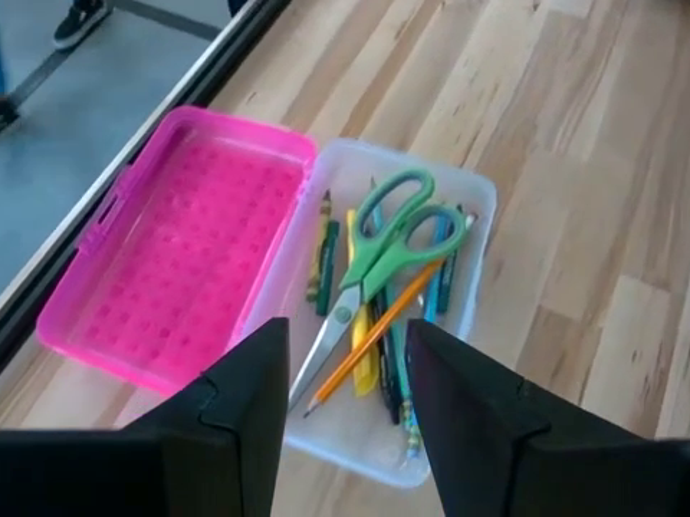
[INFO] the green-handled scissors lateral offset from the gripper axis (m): right: 0.038
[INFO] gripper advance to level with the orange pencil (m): 0.198
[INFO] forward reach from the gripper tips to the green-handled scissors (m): 0.207
